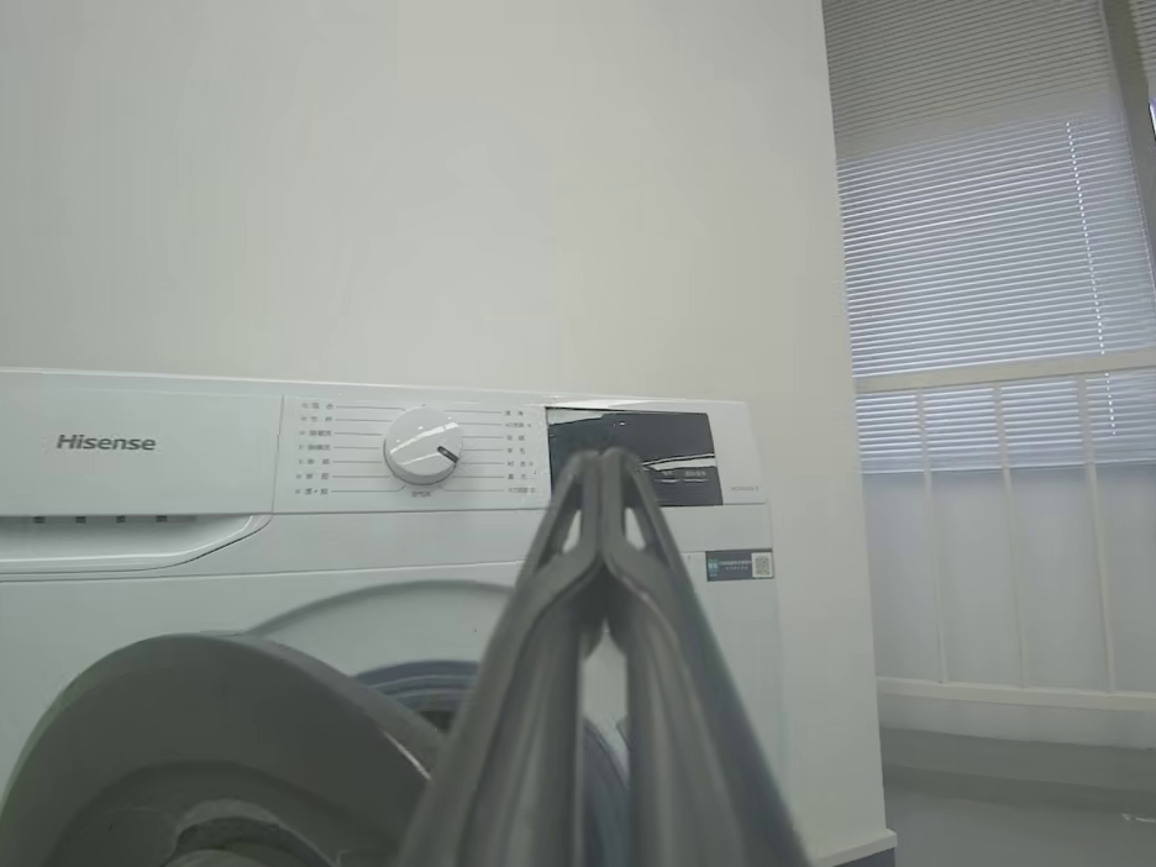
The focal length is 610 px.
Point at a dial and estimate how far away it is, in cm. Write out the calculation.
Pixel: (421, 446)
Edges: (383, 445), (462, 445)
Size in pixels = 462 - 383 = 79 px
Real size ≈ 5.6 cm
Depth = focal length * real size / size in pixels = 610 * 5.6 / 79 = 43.2 cm
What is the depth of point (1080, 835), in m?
1.255
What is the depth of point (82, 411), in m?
0.389
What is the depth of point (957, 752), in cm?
164.9
